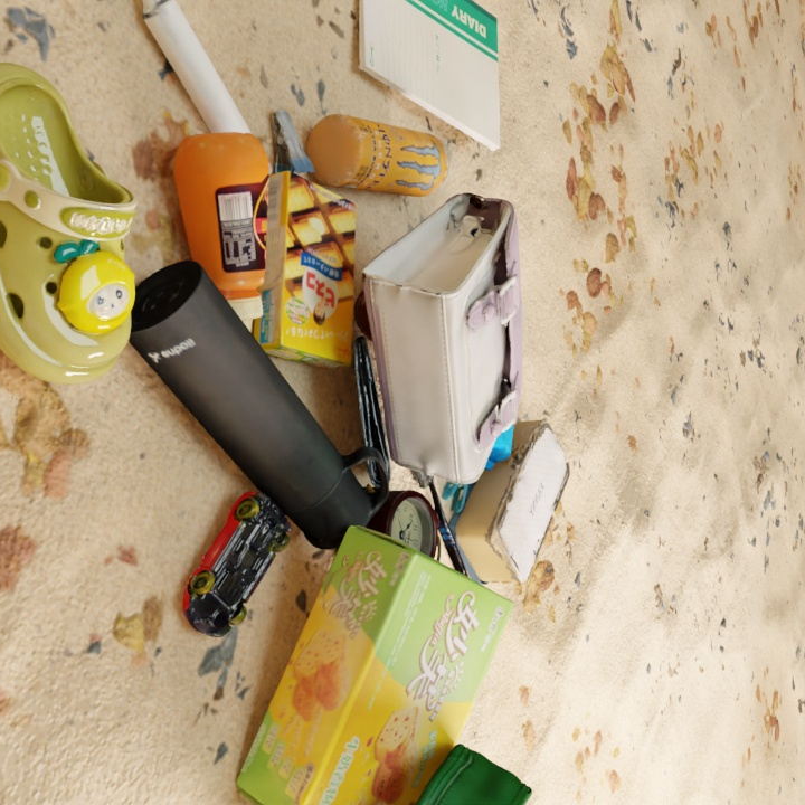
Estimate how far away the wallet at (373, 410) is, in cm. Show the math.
Edge pixels: (359, 335), (381, 484)
True size across the line of sight ≈ 12.4 cm
Size in pixels = √((381 - 359)² + (484 - 335)²) = 151 px
Focal length ≈ 1030 px
Distance from the camera = focal length × true size / size in pixels = 1030 × 12.4 / 151 = 84.6 cm
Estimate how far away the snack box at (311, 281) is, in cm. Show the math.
Edge pixels: (314, 182), (301, 362)
True size across the line of sight ≈ 14.3 cm
Size in pixels = √((314 - 301)² + (362 - 182)²) = 180 px
Distance from the camera = focal length × true size / size in pixels = 1030 × 14.3 / 180 = 81.8 cm
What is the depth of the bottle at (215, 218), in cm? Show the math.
Edge pixels: (247, 133), (247, 325)
True size across the line of sight ≈ 13.6 cm
Size in pixels = 325 - 133 = 192 px
Distance from the camera = focal length × true size / size in pixels = 1030 × 13.6 / 192 = 73.0 cm
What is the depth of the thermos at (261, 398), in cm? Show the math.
Edge pixels: (139, 283), (368, 523)
True size across the line of sight ≈ 23.4 cm
Size in pixels = √((368 - 139)² + (523 - 283)²) = 332 px
Distance from the camera = focal length × true size / size in pixels = 1030 × 23.4 / 332 = 72.6 cm
